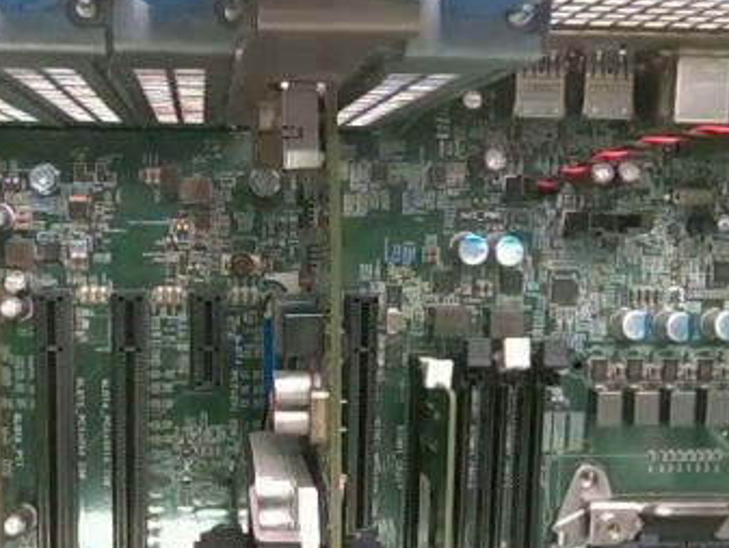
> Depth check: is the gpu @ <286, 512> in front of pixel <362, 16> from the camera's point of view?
No
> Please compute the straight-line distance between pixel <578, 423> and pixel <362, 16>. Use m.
0.16 metres
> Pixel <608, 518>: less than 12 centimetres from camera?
No
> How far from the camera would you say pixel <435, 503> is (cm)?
22 centimetres
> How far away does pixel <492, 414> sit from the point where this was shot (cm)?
24 centimetres
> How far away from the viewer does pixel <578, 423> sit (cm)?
25 centimetres
